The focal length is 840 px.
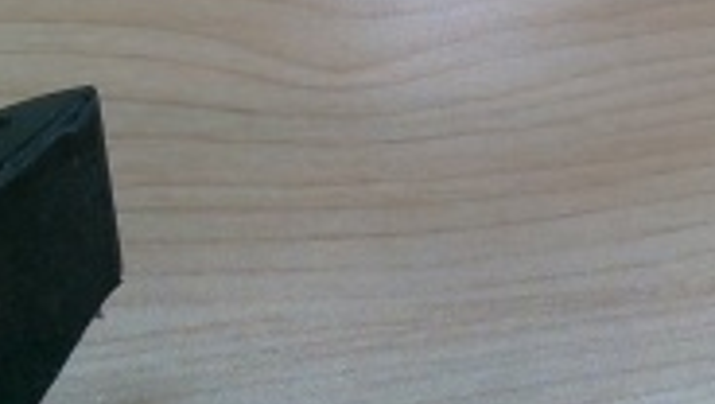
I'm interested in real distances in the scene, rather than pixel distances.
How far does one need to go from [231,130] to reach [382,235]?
3.2 cm

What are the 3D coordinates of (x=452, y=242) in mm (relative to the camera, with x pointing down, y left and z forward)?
(6, -16, 136)

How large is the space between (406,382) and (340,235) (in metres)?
0.026

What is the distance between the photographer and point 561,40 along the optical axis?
163 millimetres

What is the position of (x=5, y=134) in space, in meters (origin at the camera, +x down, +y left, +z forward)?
(-0.006, 0.032, 0.080)

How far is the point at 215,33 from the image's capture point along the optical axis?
0.157 m

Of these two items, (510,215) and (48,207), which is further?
(510,215)

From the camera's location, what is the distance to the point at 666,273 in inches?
5.32

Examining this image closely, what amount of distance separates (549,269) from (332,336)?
0.036 metres

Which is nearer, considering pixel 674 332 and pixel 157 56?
pixel 674 332

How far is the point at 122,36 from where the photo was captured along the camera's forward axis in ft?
0.507

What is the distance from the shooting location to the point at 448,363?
0.125 meters

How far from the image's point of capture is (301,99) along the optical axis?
0.150 m

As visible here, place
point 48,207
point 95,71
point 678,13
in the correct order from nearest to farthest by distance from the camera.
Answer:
1. point 48,207
2. point 95,71
3. point 678,13

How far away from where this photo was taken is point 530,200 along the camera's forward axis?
0.142 meters

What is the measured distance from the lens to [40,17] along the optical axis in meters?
0.155

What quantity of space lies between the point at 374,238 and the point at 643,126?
57 millimetres

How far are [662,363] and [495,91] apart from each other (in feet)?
0.186

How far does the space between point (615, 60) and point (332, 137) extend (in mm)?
60

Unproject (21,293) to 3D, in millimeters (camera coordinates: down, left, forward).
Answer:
(7, 28, 75)

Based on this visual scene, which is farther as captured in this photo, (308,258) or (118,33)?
(118,33)

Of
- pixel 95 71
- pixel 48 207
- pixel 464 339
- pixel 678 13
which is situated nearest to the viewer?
pixel 48 207

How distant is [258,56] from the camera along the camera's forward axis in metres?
0.155
